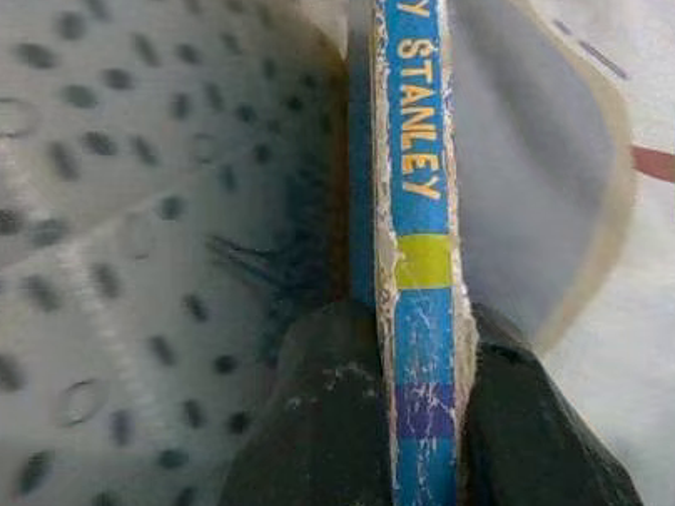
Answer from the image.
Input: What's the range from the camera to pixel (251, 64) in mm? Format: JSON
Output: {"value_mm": 188}
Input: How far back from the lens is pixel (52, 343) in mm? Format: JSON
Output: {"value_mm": 127}
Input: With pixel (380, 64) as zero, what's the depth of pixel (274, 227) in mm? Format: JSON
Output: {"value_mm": 96}
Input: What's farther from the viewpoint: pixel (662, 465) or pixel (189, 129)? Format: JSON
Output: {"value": "pixel (662, 465)"}
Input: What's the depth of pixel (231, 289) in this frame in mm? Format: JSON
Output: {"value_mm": 166}
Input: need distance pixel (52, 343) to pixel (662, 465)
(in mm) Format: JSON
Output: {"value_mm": 164}
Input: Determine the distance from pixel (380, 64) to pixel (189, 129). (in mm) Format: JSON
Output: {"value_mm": 88}
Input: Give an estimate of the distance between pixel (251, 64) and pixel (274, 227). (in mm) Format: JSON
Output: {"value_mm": 45}
